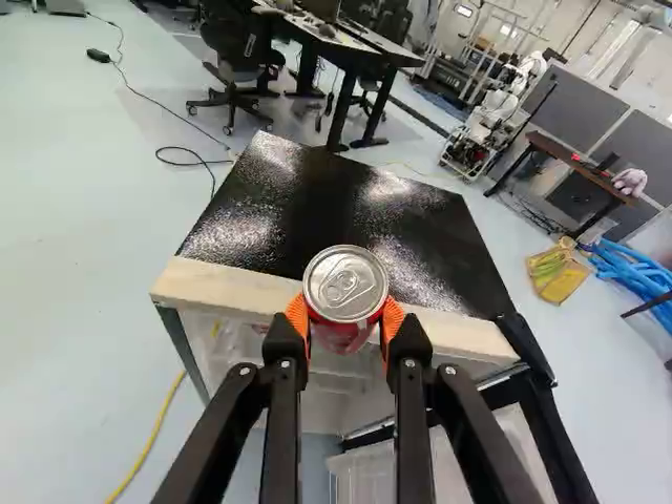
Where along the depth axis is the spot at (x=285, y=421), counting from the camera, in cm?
10.0
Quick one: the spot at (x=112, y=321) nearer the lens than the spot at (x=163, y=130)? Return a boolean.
True
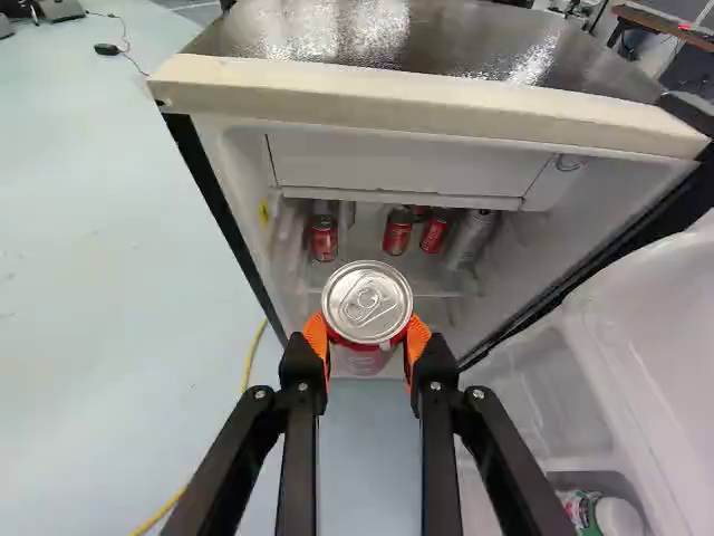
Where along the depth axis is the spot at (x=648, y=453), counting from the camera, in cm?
22.3
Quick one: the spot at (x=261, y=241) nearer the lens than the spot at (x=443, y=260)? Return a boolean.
True
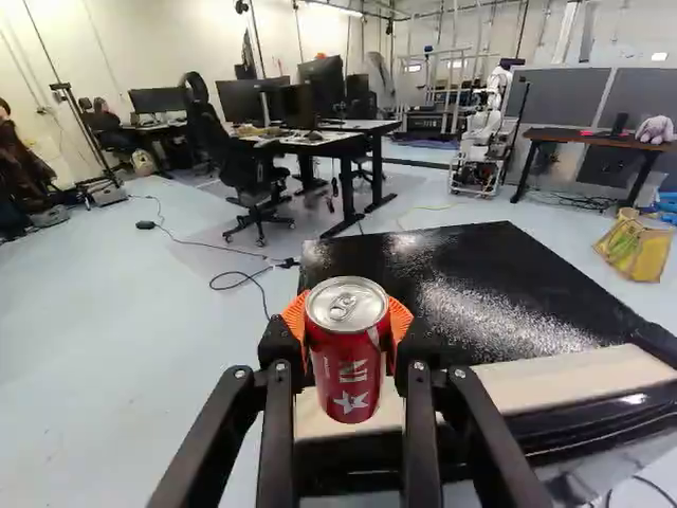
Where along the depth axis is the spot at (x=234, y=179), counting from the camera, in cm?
199.2
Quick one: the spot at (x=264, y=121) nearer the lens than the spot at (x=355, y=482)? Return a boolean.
False
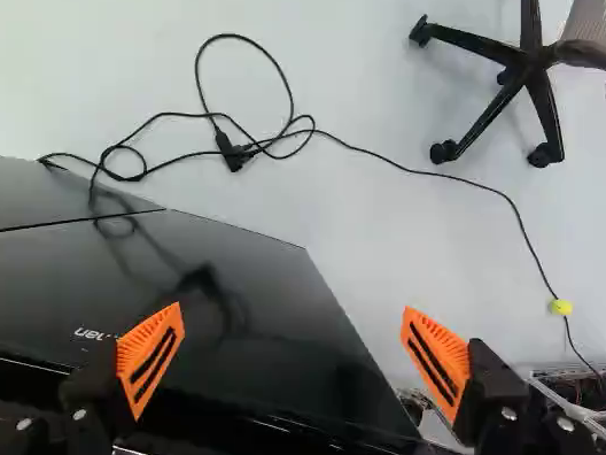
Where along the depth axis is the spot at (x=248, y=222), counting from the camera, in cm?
93.0
